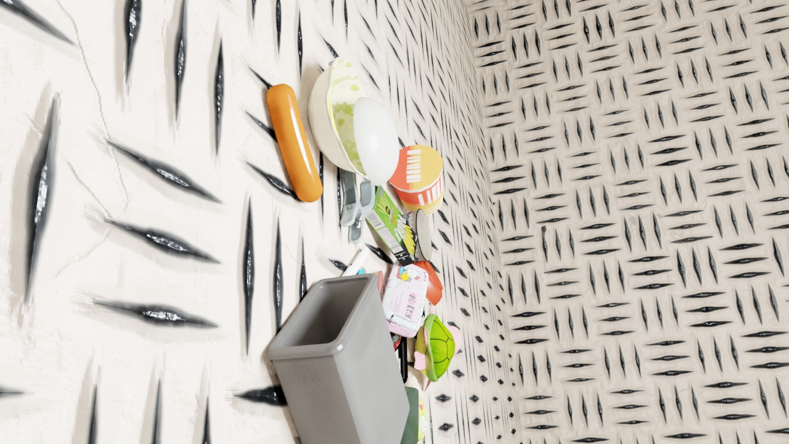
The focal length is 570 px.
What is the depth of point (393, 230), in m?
1.080
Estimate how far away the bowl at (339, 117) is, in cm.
91.2
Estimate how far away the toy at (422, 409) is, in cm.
106.6
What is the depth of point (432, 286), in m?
1.239
